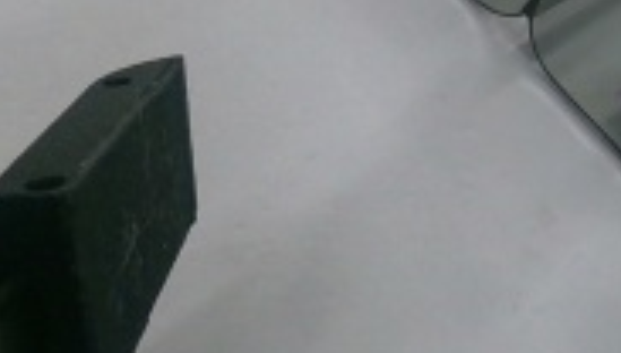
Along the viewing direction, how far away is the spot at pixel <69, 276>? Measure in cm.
7.5 cm.

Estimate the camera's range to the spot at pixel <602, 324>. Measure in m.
0.147 m.

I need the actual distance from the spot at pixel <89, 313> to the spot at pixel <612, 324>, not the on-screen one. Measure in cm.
11.1 cm.

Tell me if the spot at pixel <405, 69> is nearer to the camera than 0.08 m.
No.

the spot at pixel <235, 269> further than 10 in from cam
No.

